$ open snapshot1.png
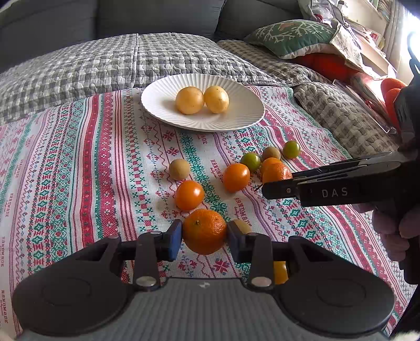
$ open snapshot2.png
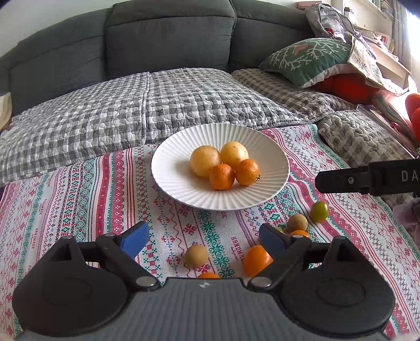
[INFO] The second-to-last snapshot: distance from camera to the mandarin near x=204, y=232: 13.2 centimetres.
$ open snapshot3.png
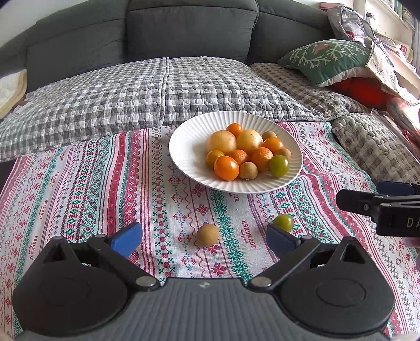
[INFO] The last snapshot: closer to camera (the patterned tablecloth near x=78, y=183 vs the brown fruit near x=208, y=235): The brown fruit.
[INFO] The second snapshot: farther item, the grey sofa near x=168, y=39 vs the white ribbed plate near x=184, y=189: The grey sofa.
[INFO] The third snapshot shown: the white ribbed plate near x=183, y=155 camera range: 29.4 centimetres.
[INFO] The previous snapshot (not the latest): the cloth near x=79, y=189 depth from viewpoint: 30.2 centimetres.
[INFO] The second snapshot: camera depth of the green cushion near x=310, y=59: 45.4 centimetres.
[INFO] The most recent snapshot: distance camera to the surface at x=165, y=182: 28.2 centimetres.
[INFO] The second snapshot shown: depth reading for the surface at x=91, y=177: 32.4 centimetres.
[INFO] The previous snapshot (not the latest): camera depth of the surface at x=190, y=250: 20.7 centimetres.
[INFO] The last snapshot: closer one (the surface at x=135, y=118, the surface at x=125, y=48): The surface at x=135, y=118.
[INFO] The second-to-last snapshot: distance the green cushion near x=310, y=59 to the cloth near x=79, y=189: 69.2 centimetres.
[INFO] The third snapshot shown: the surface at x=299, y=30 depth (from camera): 67.8 centimetres.
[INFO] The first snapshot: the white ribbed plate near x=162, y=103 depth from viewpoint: 32.1 centimetres.
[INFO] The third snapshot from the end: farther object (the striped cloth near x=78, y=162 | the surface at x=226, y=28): The surface at x=226, y=28.
